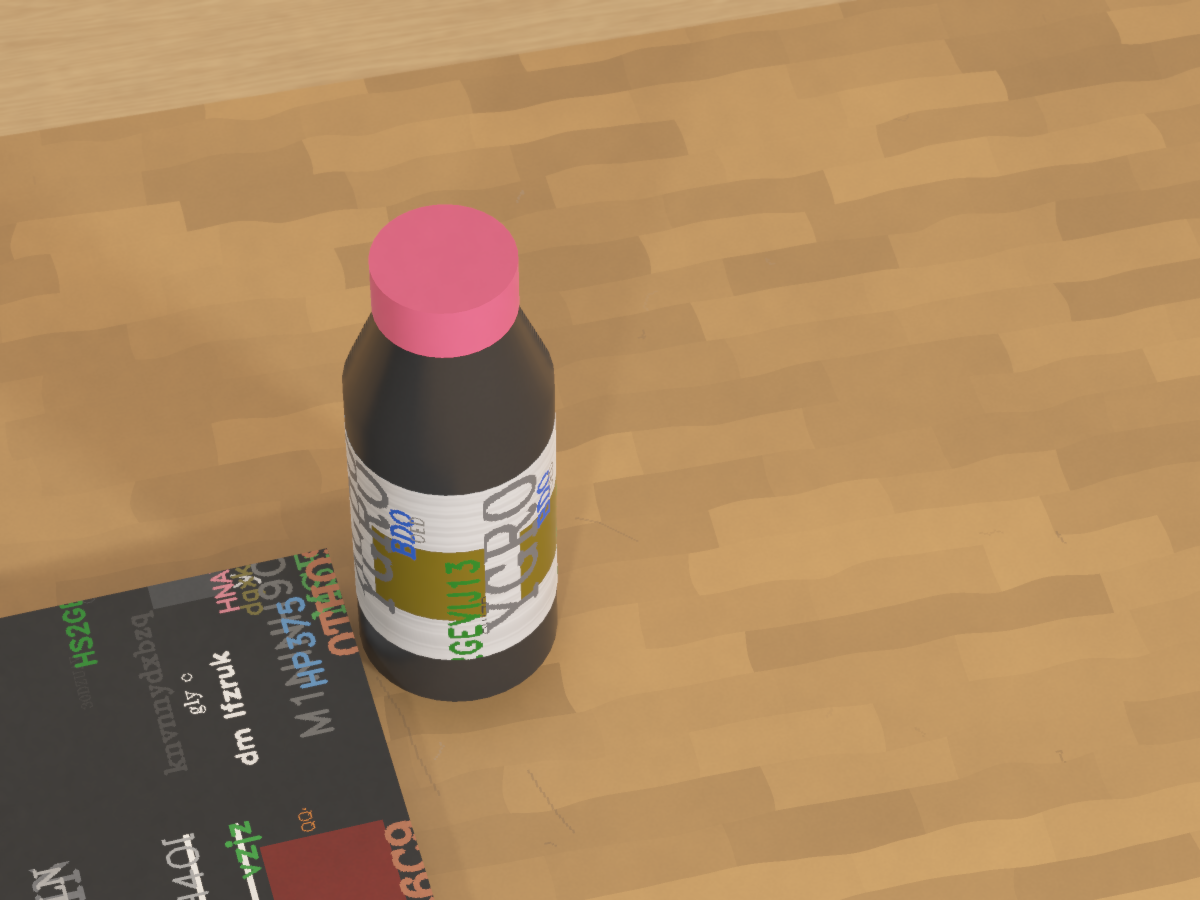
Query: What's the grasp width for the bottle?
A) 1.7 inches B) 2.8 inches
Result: A
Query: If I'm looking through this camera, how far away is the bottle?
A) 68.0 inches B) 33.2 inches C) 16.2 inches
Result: B
